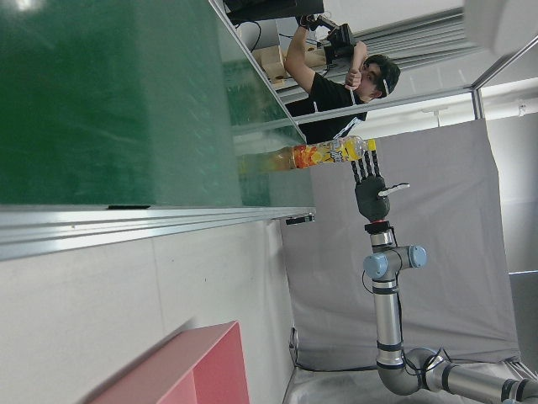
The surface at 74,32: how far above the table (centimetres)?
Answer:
0.0 centimetres
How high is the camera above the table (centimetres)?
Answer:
12.5 centimetres
